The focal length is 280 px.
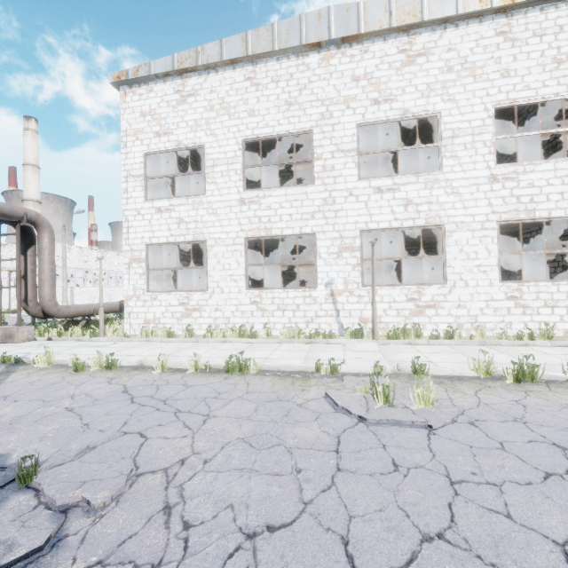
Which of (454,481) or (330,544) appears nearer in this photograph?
(330,544)

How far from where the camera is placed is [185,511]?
2.35 meters

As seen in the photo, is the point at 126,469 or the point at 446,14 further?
the point at 446,14

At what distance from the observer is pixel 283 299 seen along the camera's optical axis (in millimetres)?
11078

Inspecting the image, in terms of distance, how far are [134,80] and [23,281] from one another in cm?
994

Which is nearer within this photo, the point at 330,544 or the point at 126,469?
the point at 330,544

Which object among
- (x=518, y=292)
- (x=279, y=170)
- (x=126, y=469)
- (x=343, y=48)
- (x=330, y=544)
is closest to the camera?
(x=330, y=544)

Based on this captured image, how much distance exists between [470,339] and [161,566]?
32.4ft

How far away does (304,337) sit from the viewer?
9.68 metres

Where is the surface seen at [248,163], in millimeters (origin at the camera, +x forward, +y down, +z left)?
(20375, -8628, 2579)

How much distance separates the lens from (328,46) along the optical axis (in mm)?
10828

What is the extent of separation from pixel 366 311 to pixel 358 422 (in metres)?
7.00

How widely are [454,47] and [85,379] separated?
49.4 ft

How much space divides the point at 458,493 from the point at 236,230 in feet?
34.3

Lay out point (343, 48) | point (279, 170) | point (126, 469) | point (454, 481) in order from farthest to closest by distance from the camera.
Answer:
1. point (279, 170)
2. point (343, 48)
3. point (126, 469)
4. point (454, 481)

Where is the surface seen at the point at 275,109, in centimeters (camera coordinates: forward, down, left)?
(1122, -689, 33)

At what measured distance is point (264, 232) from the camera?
36.9 ft

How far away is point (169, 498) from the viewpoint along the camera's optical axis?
251 centimetres

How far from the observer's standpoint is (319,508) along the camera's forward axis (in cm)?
235

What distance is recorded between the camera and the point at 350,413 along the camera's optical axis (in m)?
4.00

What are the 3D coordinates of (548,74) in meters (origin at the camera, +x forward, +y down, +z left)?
(9.40, -6.92, -8.74)

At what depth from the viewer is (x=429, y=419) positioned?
148 inches

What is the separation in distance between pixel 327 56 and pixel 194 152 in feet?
33.8
